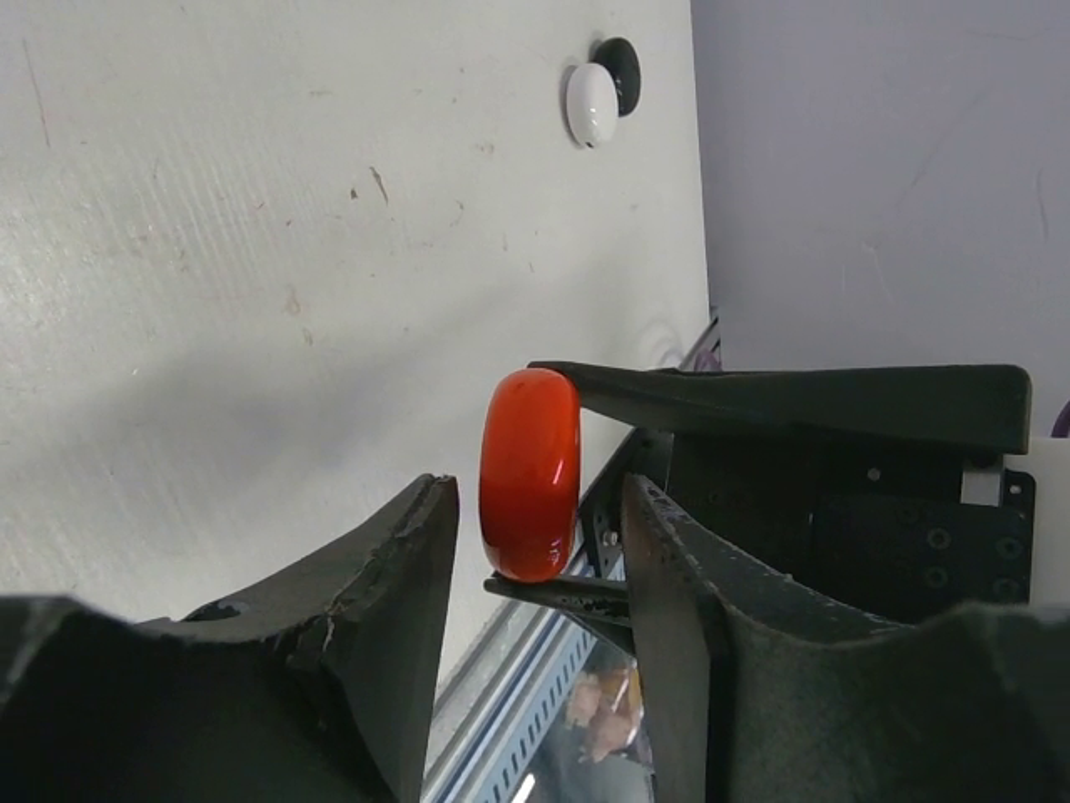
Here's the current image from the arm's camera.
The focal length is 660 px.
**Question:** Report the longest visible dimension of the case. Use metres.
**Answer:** Around 0.048 m.

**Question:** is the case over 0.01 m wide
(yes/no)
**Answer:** Yes.

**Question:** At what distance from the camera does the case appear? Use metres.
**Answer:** Around 0.138 m.

